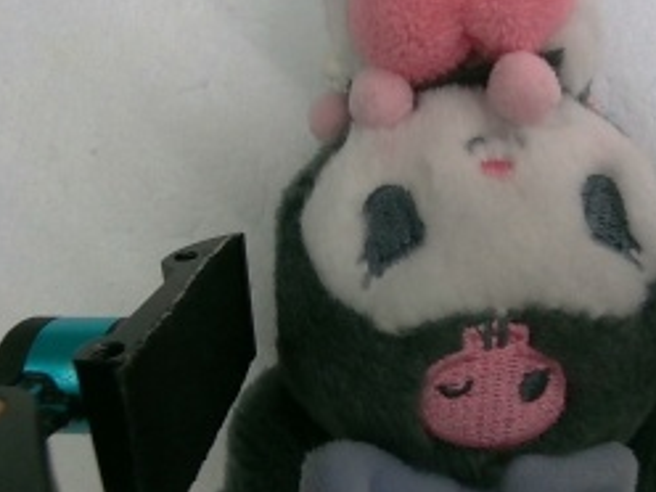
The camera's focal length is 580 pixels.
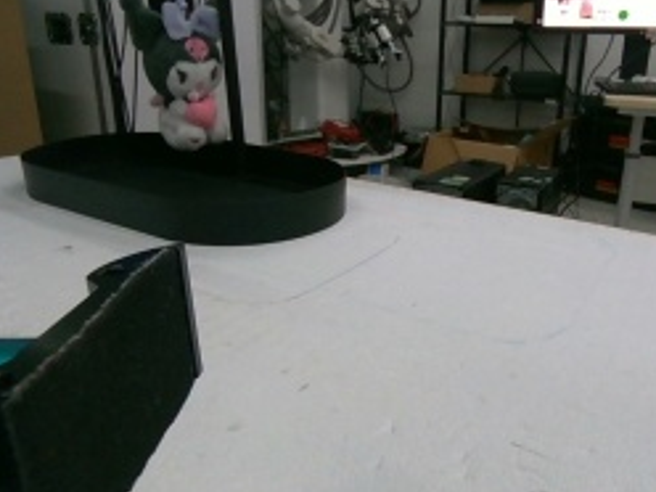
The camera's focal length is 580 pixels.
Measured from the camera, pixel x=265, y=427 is 21.0 centimetres away.
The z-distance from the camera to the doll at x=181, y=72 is 48.4 centimetres.
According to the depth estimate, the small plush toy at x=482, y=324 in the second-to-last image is 6.7 centimetres from the camera.
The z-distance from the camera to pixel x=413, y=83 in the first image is 7.8 centimetres.
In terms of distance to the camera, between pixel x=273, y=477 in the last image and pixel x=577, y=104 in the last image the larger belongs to pixel x=577, y=104 in the last image.
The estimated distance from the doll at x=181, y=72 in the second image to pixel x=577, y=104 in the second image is 263.4 centimetres.
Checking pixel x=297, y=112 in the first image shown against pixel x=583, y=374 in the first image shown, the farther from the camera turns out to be pixel x=297, y=112 in the first image shown.
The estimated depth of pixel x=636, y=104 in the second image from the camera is 122.4 centimetres.
